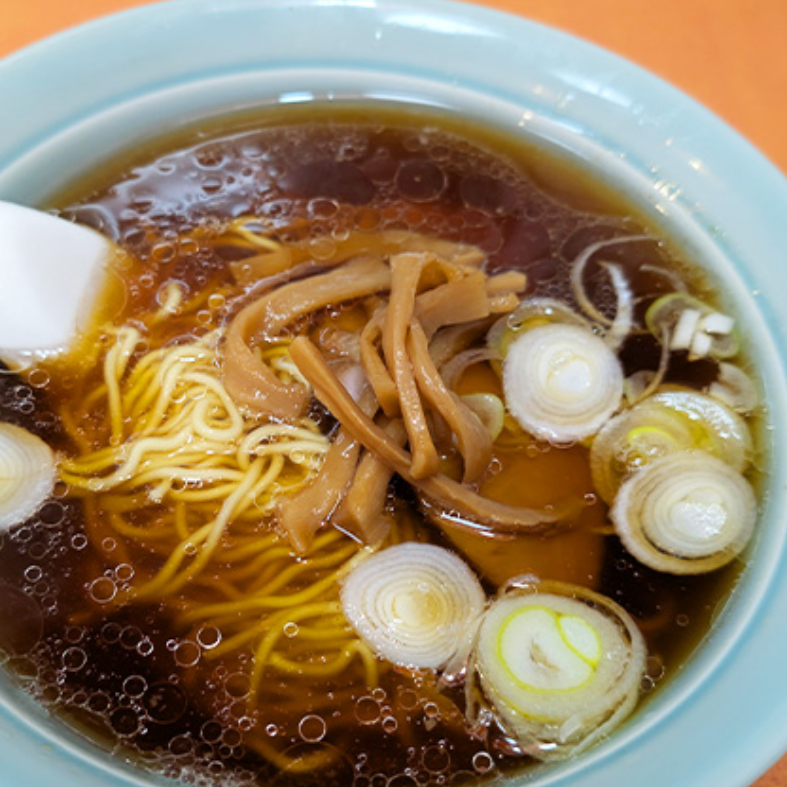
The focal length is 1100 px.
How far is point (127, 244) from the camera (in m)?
0.267
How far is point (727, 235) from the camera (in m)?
0.236
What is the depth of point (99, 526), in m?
0.235
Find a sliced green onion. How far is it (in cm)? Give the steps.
Position in the image: (559, 668)
Edges: (475, 646), (638, 689)
Size in pixels = √((638 - 475)² + (689 - 646)²) = 169 px
Actual size ≈ 3.2 cm
Depth = focal length × actual size / size in pixels = 1100 × 3.2 / 169 = 20.8 cm
